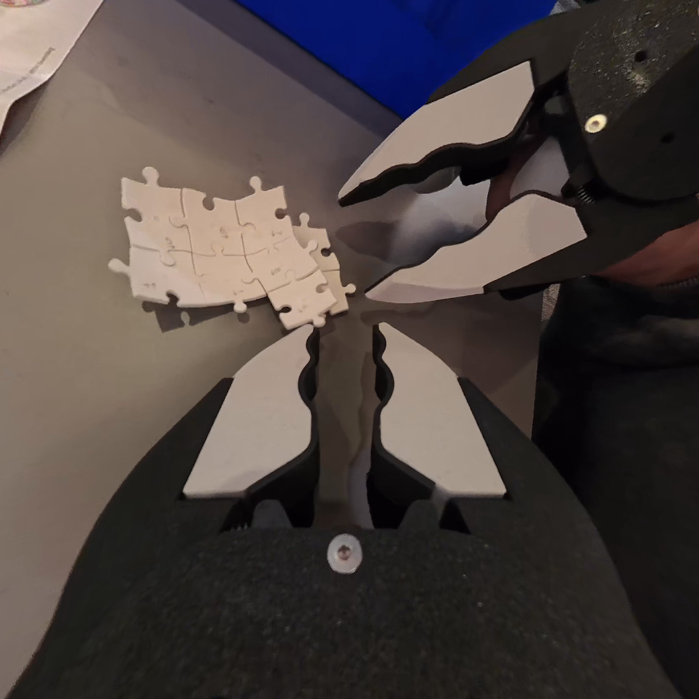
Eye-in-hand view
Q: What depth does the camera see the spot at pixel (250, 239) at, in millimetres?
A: Approx. 147 mm
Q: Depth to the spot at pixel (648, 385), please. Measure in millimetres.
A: Approx. 193 mm
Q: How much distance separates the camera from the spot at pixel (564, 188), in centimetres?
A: Approx. 11.8 cm
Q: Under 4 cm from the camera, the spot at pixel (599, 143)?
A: No
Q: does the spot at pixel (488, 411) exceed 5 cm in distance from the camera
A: Yes
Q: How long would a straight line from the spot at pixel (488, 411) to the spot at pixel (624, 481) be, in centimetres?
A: Approx. 17.1 cm
